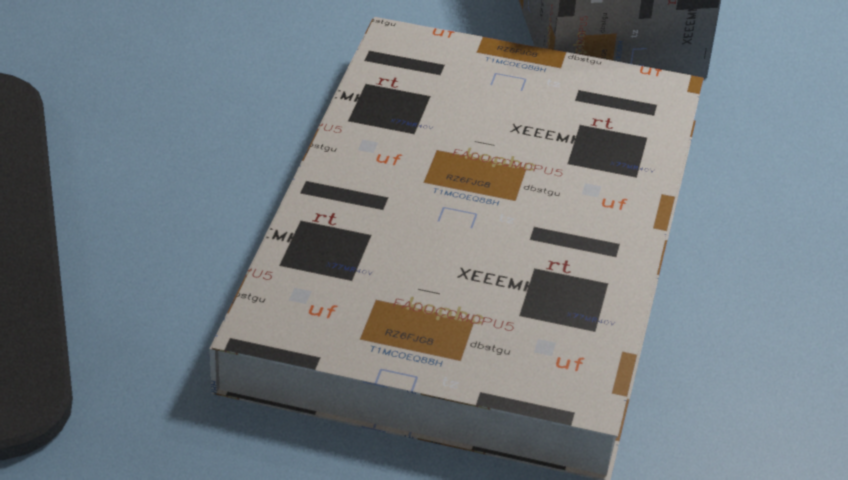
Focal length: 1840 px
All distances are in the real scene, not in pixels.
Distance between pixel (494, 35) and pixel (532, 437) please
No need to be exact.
~260 mm
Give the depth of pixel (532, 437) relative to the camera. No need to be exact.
~644 mm
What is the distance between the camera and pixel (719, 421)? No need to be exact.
~670 mm
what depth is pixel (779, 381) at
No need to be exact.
~687 mm
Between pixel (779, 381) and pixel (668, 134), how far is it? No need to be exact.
~123 mm
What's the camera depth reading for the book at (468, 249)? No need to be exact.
~698 mm
